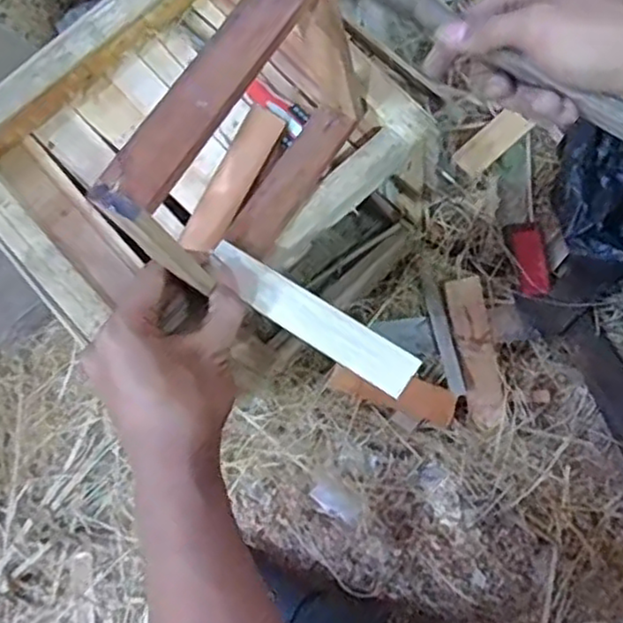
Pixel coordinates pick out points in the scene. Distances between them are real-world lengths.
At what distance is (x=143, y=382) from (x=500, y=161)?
0.501 m

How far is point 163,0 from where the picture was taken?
21.19 inches

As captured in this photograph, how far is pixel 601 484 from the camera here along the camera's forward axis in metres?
0.700

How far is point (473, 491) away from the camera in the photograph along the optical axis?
0.694 meters

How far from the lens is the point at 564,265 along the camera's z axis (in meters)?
0.711

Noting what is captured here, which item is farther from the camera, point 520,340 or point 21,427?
point 21,427

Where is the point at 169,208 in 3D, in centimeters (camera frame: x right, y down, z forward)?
(-10.8, -8.1, 54.7)

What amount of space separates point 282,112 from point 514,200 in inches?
13.20

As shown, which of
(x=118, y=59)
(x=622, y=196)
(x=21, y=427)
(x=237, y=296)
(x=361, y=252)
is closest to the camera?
(x=237, y=296)

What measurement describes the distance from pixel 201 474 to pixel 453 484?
15.46 inches

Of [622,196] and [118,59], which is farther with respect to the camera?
[622,196]

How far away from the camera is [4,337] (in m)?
0.780

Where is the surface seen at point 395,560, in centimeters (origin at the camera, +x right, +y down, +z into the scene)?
(8.3, 23.8, 68.1)

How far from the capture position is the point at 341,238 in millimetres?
721

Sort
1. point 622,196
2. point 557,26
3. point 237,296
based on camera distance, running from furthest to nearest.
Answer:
point 622,196 → point 237,296 → point 557,26

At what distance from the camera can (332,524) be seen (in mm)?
715

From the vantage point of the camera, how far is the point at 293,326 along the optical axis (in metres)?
0.442

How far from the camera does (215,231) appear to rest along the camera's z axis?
50.3cm

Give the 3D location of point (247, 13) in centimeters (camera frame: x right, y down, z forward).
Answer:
(-3.2, -15.4, 35.3)

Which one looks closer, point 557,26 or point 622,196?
point 557,26

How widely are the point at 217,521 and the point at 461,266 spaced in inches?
16.87

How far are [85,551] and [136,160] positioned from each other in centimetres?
54.0

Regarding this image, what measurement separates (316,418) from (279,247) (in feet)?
0.975
